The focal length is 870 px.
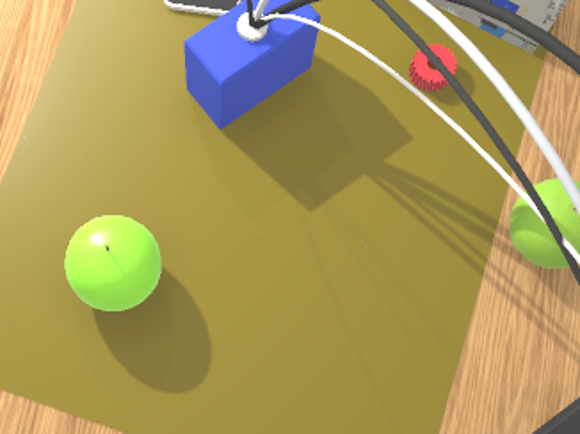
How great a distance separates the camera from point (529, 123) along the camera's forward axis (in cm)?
54.5

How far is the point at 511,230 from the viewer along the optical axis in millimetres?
761

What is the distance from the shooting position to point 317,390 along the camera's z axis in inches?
28.79

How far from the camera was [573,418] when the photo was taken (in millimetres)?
700

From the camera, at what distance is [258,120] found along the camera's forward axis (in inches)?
31.96

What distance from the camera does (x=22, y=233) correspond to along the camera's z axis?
75.7 centimetres
